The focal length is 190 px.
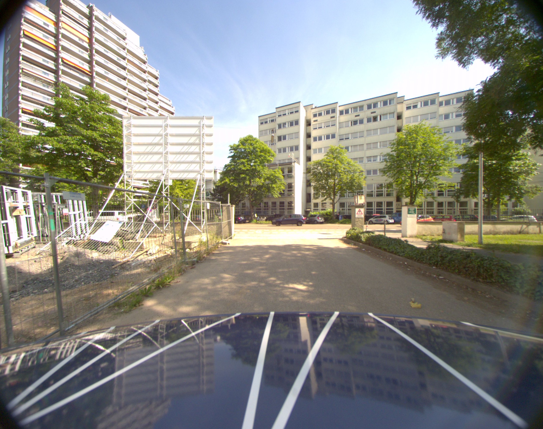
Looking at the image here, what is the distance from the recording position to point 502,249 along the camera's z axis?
732 cm

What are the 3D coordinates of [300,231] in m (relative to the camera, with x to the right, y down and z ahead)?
(2.63, 1.42, 18.06)

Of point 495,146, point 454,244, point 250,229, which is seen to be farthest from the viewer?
point 250,229

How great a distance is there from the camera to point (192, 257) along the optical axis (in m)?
6.14

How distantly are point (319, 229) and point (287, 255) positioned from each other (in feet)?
42.3

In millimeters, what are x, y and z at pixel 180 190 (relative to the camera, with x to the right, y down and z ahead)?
(-15138, -4371, 31391)

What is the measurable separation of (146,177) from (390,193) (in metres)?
45.9

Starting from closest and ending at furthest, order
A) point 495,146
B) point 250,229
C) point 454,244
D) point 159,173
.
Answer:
1. point 495,146
2. point 454,244
3. point 159,173
4. point 250,229

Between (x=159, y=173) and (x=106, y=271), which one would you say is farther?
(x=159, y=173)

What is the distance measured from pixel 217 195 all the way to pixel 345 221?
74.8 feet

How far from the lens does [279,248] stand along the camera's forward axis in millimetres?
8914

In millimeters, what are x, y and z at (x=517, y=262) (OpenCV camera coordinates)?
(7352, 1373, 5714)

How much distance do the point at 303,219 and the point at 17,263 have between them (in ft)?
70.3

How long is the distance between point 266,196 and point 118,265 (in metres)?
29.3

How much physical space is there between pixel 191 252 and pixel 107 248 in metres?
3.75

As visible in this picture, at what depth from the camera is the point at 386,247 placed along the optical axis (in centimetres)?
674

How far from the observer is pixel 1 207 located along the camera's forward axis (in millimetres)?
6283

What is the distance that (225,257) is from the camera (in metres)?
7.16

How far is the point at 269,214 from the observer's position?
40762mm

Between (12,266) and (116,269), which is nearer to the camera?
(116,269)

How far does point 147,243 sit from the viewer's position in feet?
27.2

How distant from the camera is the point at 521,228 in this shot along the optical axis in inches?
432

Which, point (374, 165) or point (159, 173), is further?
point (374, 165)
